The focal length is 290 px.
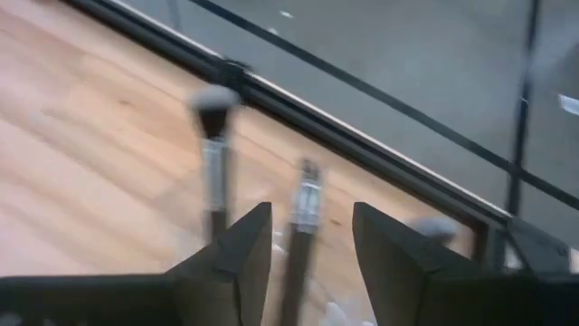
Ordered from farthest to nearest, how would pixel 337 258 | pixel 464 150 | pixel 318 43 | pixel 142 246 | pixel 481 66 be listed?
pixel 481 66
pixel 318 43
pixel 464 150
pixel 337 258
pixel 142 246

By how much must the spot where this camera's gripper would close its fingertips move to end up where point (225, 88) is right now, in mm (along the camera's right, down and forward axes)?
(-42, -58, 44)

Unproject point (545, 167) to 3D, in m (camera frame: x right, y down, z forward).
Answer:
(1.382, 0.016, 1.553)

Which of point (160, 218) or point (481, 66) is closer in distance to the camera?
point (160, 218)

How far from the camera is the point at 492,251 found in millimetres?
259

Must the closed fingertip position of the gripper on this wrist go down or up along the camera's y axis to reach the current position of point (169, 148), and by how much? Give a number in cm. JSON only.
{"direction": "up", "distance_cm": 3.2}

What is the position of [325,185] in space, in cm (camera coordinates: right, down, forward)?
(3.6, 2.0, 27.3)

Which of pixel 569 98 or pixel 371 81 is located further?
pixel 569 98

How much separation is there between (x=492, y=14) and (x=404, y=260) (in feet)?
9.289

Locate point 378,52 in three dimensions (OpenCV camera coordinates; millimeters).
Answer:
(541, -659, 1728)

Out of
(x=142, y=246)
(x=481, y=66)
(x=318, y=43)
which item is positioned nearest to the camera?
(x=142, y=246)

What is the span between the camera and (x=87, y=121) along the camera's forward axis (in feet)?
0.831

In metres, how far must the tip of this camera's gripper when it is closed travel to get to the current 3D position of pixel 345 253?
0.155

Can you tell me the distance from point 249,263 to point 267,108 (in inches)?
9.40

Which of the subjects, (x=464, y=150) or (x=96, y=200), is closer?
(x=96, y=200)

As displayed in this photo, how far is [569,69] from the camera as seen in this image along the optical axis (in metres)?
2.043

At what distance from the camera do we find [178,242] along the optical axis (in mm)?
225

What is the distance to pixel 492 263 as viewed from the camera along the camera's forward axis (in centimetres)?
25.4

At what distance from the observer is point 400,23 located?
1895 millimetres

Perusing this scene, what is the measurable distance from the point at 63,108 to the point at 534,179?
75.58 inches

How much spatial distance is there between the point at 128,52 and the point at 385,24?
1.914m

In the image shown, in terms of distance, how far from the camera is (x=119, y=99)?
270mm

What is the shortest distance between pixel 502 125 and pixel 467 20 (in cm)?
91.8

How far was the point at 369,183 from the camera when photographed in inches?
11.19

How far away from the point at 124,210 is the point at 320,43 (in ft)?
5.352

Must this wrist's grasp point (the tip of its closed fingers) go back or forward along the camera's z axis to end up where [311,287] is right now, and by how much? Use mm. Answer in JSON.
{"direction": "forward", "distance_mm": 121}

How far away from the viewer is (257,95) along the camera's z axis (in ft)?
0.935
